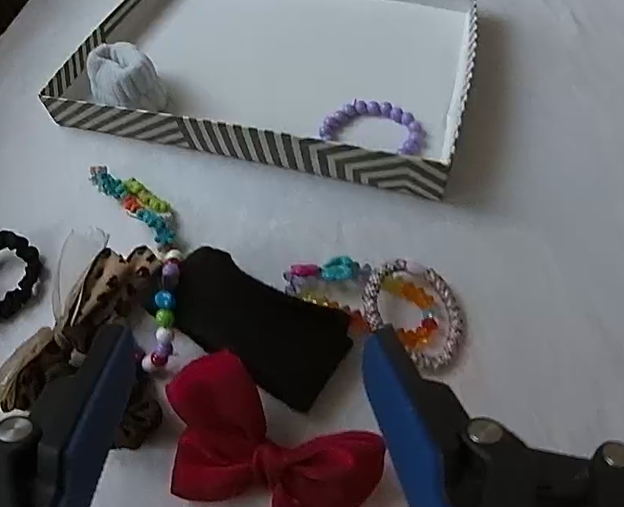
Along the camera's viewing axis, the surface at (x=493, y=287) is ten inches out.
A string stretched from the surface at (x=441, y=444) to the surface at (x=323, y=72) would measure thirteen inches.
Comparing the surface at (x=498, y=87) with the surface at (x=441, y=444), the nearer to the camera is the surface at (x=441, y=444).
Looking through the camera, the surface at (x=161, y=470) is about nine inches away.
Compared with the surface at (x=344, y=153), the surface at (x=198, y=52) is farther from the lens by four inches.
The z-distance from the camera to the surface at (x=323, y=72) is fourteen inches.
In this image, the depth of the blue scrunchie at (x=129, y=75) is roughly thirteen inches.
